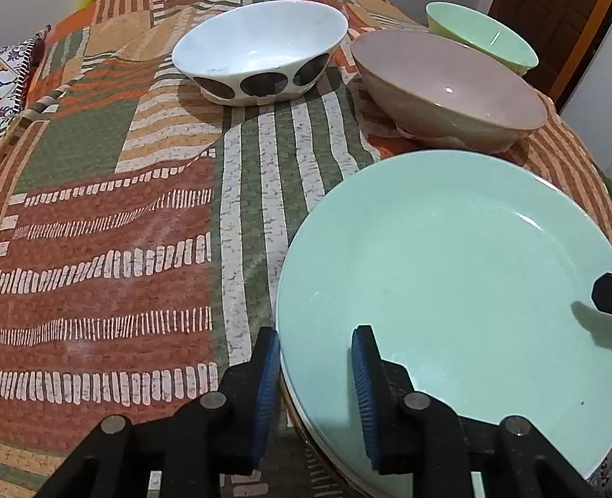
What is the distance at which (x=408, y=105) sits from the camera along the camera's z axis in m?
0.182

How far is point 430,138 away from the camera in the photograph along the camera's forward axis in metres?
0.202

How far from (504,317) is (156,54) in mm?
440

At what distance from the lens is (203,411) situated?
0.236 ft

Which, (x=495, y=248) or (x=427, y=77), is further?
(x=427, y=77)

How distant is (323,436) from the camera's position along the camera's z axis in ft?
0.331

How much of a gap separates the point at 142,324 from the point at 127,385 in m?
0.032

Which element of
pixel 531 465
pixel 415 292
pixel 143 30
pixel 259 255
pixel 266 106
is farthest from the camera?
pixel 143 30

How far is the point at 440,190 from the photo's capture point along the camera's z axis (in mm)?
166

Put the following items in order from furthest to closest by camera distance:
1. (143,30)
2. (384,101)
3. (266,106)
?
(143,30) > (266,106) > (384,101)

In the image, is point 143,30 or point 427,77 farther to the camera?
point 143,30

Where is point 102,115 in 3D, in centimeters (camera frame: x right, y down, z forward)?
(-18.8, -12.2, 25.0)

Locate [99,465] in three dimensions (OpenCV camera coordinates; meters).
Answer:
(-0.046, 0.047, 0.052)

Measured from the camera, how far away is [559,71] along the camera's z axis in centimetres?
129.5

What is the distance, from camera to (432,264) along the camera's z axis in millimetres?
150

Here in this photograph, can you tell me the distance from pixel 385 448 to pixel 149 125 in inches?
10.54

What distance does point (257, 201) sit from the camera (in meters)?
0.185

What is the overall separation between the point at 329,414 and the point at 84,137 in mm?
284

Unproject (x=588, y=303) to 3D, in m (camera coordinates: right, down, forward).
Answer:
(0.148, 0.029, 0.129)

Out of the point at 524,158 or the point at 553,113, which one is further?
the point at 553,113

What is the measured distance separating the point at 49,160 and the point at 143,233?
0.148 meters

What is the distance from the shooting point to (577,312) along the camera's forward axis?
0.423 feet

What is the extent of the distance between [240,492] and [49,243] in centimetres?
19.3
